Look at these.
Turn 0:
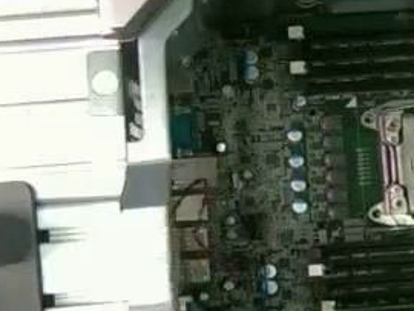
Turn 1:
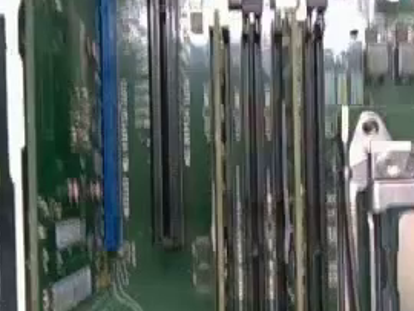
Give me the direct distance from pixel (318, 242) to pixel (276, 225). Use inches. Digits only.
0.6
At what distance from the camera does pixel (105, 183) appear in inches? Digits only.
8.2
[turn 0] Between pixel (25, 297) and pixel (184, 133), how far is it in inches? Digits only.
5.5
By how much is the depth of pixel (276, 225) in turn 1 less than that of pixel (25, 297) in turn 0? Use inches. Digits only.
6.6
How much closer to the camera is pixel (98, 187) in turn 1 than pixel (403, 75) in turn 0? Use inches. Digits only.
5.8
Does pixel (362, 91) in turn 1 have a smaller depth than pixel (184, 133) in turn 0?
yes
